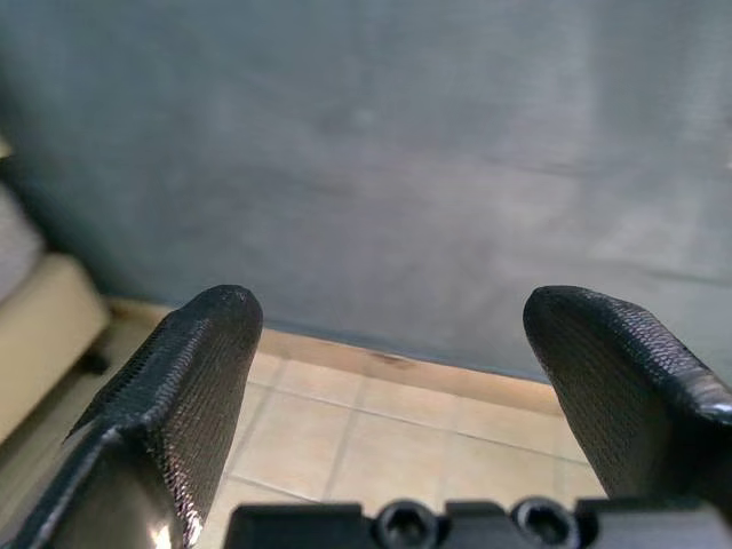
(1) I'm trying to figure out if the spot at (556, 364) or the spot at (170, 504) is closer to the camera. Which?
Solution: The spot at (170, 504) is in front.
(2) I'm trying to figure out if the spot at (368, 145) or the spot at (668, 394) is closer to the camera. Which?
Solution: The spot at (668, 394) is in front.
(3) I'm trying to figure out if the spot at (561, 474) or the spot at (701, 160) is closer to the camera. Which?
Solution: The spot at (701, 160) is in front.
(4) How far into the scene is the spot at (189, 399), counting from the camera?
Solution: Somewhere near 65 mm.
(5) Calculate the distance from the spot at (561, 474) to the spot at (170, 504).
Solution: That's roughly 901 mm.
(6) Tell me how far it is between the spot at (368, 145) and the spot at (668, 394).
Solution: That's roughly 555 mm.
